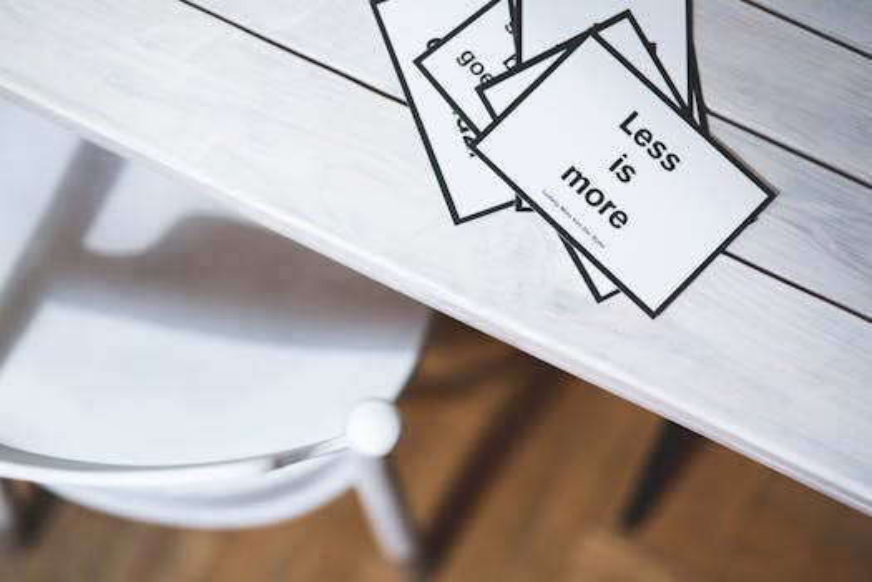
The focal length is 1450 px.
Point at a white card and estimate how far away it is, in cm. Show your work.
Position in the image: (623, 173)
Edge pixels: (527, 93), (716, 253)
Span in the image = sqrt((716 - 527)^2 + (253 - 93)^2) = 248 px
Actual span ≈ 14.0 cm
Depth = focal length * actual span / span in the image = 1450 * 14.0 / 248 = 81.9 cm
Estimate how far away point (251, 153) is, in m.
0.817
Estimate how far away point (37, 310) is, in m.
0.966
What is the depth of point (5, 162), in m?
0.999
